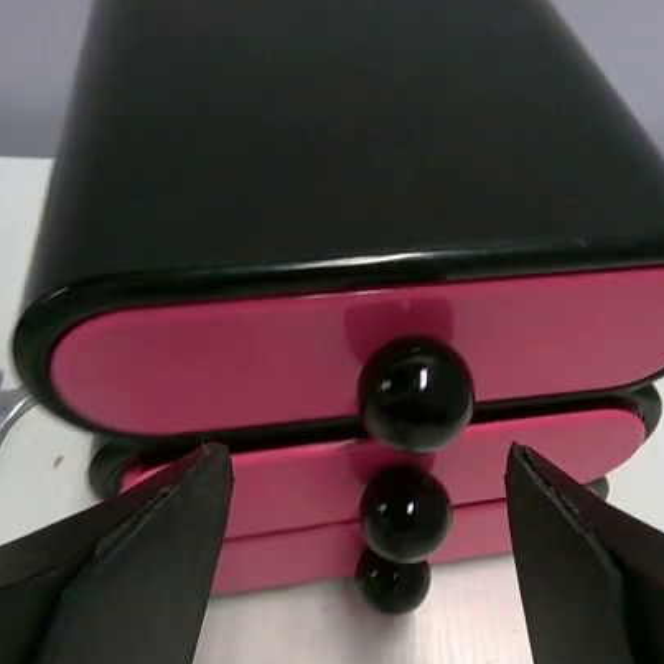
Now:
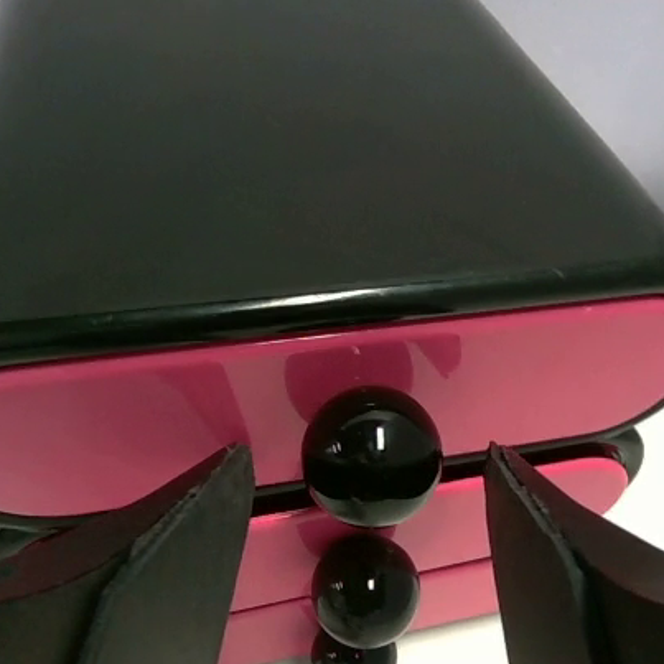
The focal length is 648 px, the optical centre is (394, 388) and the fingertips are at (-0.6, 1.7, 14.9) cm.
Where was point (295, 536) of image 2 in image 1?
[346, 464]
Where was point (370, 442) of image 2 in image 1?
[414, 381]
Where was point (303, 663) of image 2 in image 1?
[348, 580]
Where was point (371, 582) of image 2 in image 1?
[411, 505]
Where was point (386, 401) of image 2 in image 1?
[429, 348]
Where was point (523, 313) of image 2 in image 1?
[550, 278]
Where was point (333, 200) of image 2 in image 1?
[393, 175]
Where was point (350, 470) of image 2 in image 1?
[397, 406]
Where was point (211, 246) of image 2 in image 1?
[289, 213]
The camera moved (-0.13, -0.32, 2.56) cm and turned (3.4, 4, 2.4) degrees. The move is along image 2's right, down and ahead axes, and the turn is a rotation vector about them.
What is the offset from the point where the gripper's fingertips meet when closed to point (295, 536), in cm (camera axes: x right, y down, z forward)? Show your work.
Match in image 1: (346, 464)
Lens distortion: small
Corrected for the turn = (346, 464) rotated by (-3.4, -4, -2.4) degrees = (304, 507)
Parallax in y = 507 − 536 = -29 px
Pixels from centre = 507 − 388 = 119 px
Depth = (focal length × move down − pixels from centre × move ahead) ÷ parallax = (648 × (-0.32) − 119 × 2.56) ÷ (-29) = (-207.36 − 304.64) ÷ (-29) = -512 ÷ (-29) = 17.7 cm
Right of the camera = (x − centre x) × depth ÷ focal length = (295 − 394) × 17.7 ÷ 648 = -2.7 cm
Down from the camera = (y − centre y) × depth ÷ focal length = (536 − 388) × 17.7 ÷ 648 = 4.0 cm
From the fingertips = (right, down, depth) − fingertips = (-2.7, 4.0, 17.7) − (-0.6, 1.7, 14.9) = (-2.1, 2.3, 2.8) cm
If I closed now, would that point be between the fingertips? no
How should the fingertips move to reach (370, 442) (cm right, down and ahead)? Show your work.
Match in image 1: (414, 381)
Lens distortion: small
Corrected for the turn = (414, 381) rotated by (-3.4, -4, -2.4) degrees = (369, 420)
Parallax in y = 420 − 442 = -22 px
Pixels from centre = 420 − 388 = 32 px
Depth = (focal length × move down − pixels from centre × move ahead) ÷ parallax = (648 × (-0.32) − 32 × 2.56) ÷ (-22) = (-207.36 − 81.92) ÷ (-22) = -289.28 ÷ (-22) = 13.1 cm
Right of the camera = (x − centre x) × depth ÷ focal length = (370 − 394) × 13.1 ÷ 648 = -0.5 cm
Down from the camera = (y − centre y) × depth ÷ focal length = (442 − 388) × 13.1 ÷ 648 = 1.1 cm
From the fingertips = (right, down, depth) − fingertips = (-0.5, 1.1, 13.1) − (-0.6, 1.7, 14.9) = (0.1, -0.6, -1.8) cm
If I closed now, would that point be between the fingertips? maybe
